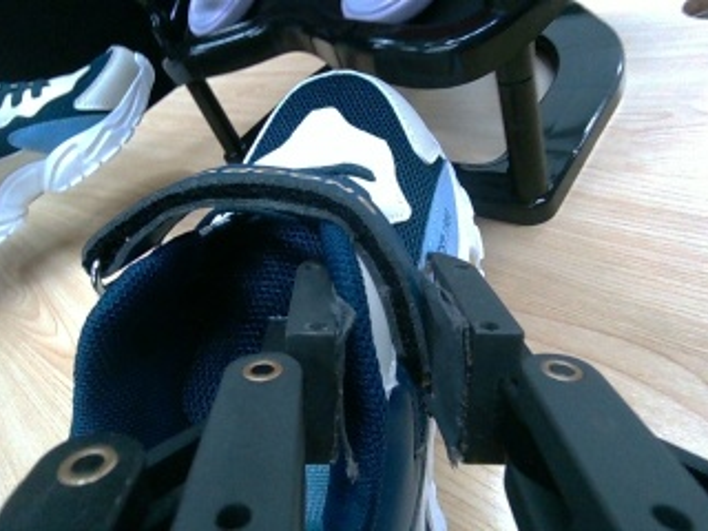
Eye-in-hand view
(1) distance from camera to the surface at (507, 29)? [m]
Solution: About 0.181 meters from the camera.
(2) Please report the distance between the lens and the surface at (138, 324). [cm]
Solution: Depth: 10.4 centimeters.
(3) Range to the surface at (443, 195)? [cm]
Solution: Estimated at 15.6 centimeters.
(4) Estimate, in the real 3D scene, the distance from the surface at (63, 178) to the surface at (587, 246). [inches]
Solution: I'd say 14.2 inches.
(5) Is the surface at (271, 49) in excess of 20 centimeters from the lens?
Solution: Yes.
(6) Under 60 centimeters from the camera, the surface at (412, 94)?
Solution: Yes.
